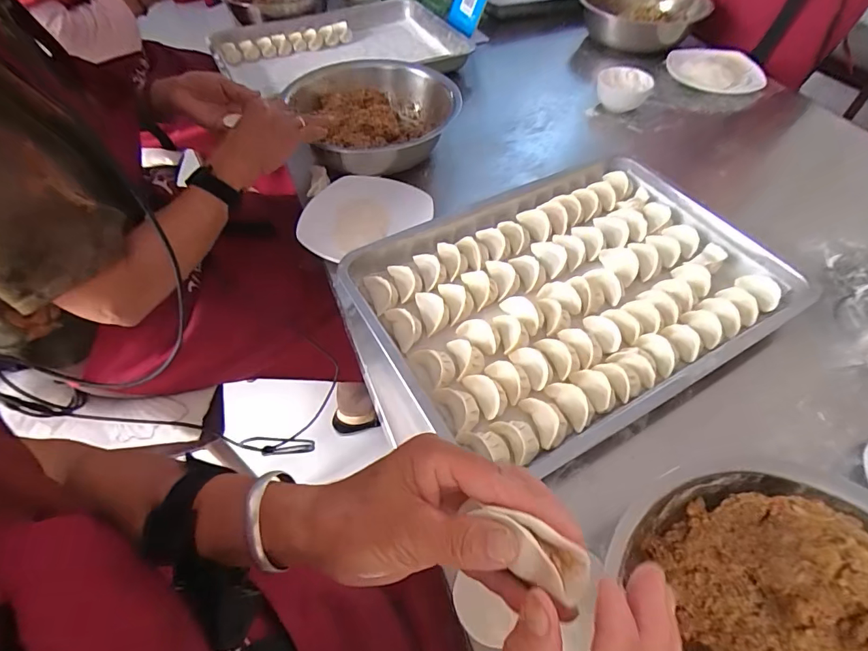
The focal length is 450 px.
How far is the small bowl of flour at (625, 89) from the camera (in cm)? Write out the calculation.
Edge pixels: (596, 86), (654, 86)
Physical size ≈ 11.4 cm
Size in pixels = 654 − 596 = 58 px
Distance from the camera = focal length × physical size / size in pixels = 450 × 11.4 / 58 = 88.4 cm
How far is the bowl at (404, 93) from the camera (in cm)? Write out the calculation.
Edge pixels: (280, 97), (462, 97)
Physical size ≈ 31.6 cm
Size in pixels = 462 − 280 = 182 px
Distance from the camera = focal length × physical size / size in pixels = 450 × 31.6 / 182 = 78.1 cm
